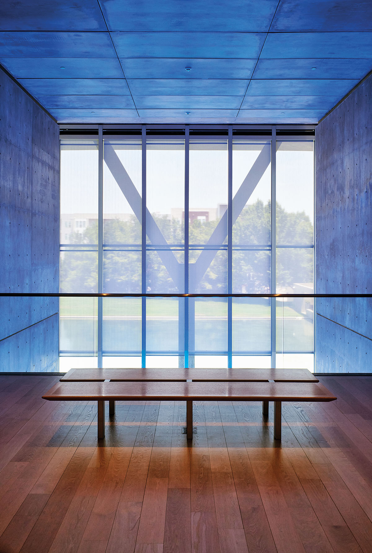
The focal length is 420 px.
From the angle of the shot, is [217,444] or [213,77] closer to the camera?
[217,444]

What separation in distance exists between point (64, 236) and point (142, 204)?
5.73ft

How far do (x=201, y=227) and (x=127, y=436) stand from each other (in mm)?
6101

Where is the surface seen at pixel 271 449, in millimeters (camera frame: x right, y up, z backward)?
(612, -1236, -3023)

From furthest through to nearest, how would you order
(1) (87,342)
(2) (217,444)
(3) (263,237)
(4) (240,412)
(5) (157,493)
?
(3) (263,237)
(1) (87,342)
(4) (240,412)
(2) (217,444)
(5) (157,493)

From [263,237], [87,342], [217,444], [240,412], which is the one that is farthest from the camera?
[263,237]

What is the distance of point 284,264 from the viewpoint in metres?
8.80

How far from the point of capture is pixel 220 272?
28.9ft

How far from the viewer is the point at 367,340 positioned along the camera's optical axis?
212 inches

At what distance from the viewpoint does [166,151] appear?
348 inches

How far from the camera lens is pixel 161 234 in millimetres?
8812

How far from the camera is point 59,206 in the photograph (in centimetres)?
873

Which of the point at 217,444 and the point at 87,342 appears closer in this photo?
the point at 217,444

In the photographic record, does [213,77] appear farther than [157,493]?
Yes

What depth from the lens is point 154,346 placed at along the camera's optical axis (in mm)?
8594

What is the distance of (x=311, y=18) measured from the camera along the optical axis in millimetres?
4531

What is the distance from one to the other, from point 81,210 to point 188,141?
2644 millimetres

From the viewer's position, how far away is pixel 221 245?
880 centimetres

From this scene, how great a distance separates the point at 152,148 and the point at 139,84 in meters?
2.41

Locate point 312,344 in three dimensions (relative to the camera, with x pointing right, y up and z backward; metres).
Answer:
(1.67, -0.89, -5.56)

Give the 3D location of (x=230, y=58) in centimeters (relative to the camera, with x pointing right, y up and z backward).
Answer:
(58, 285, -551)

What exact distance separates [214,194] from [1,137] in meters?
4.46

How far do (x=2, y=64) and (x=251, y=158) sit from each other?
4.95 meters
